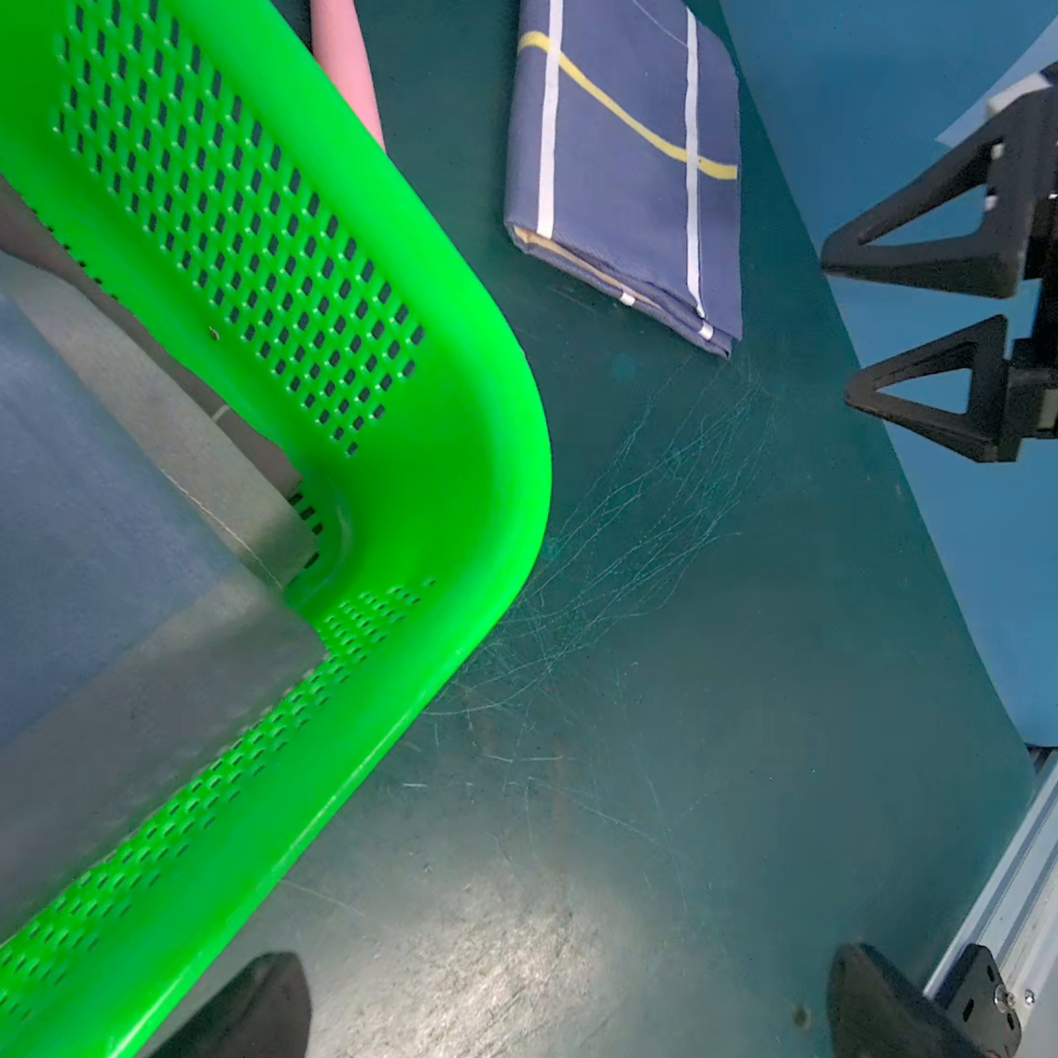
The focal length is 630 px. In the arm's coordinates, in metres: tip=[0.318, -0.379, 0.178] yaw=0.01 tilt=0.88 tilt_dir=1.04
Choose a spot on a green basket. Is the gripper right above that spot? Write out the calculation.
Green basket: at (158, 114)
Where the gripper would land: (342, 816)
Gap right in the image: about -0.082 m
Gap up in the image: about 0.191 m
Image right, in the arm's axes = (cos(yaw), sin(yaw)) = (cos(0.01), sin(0.01)) = (1.000, 0.010)
Image up, in the arm's axes = (-sin(yaw), cos(yaw)) = (-0.010, 1.000)
Move = gap right * image right + gap up * image up = -0.082 * (1.000, 0.010) + 0.191 * (-0.010, 1.000) = (-0.084, 0.190) m
New position = tip + move = (0.318, -0.379) + (-0.084, 0.190) = (0.234, -0.189) m
Distance to move = sqrt((-0.084)^2 + 0.190^2) = 0.208 m
Lined up (within 0.02 m)? 0.208 >= 0.02, so no
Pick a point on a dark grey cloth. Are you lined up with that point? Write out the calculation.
Dark grey cloth: at (605, 207)
Where the gripper would land: (342, 816)
Gap right in the image: about 0.104 m
Gap up in the image: about 0.281 m
Image right, in the arm's axes = (cos(yaw), sin(yaw)) = (cos(0.01), sin(0.01)) = (1.000, 0.010)
Image up, in the arm's axes = (-sin(yaw), cos(yaw)) = (-0.010, 1.000)
Move = gap right * image right + gap up * image up = 0.104 * (1.000, 0.010) + 0.281 * (-0.010, 1.000) = (0.101, 0.282) m
New position = tip + move = (0.318, -0.379) + (0.101, 0.282) = (0.419, -0.097) m
Distance to move = sqrt(0.101^2 + 0.282^2) = 0.300 m
Lined up (within 0.02 m)? 0.300 >= 0.02, so no
